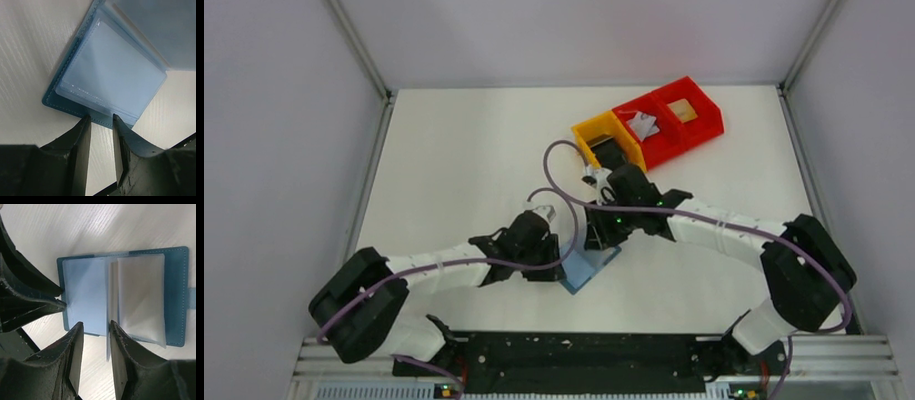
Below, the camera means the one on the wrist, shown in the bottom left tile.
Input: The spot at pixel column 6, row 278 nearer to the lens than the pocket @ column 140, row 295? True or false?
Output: True.
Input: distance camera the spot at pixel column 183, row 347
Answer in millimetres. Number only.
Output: 183
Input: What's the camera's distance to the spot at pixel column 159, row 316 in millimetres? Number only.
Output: 184
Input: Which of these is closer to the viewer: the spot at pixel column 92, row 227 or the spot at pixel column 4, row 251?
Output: spot at pixel column 4, row 251
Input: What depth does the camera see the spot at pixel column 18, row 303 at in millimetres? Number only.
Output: 179
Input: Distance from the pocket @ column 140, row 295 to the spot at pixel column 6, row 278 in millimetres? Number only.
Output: 130
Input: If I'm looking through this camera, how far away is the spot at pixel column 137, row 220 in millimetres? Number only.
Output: 174
